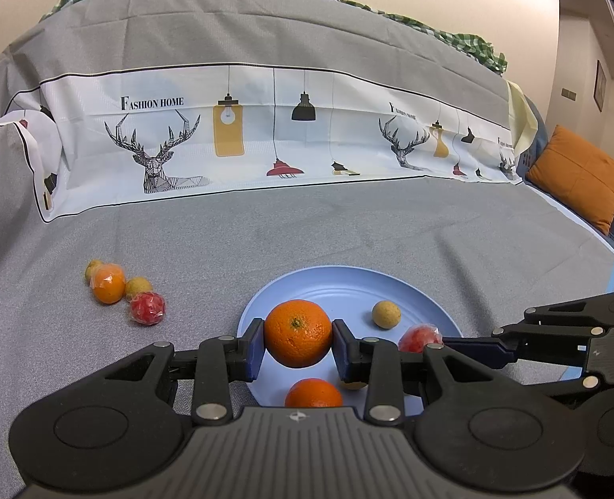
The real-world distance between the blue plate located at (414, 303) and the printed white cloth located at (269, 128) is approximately 47.6 centimetres.
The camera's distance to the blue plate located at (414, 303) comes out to 28.8 centimetres.
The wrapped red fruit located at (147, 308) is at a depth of 22.3 centimetres.
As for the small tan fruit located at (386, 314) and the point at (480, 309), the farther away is the point at (480, 309).
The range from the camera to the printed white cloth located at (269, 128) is 59.2 centimetres.
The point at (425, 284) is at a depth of 34.6 centimetres.
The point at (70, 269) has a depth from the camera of 26.2 centimetres.
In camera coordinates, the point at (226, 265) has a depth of 32.6 centimetres.
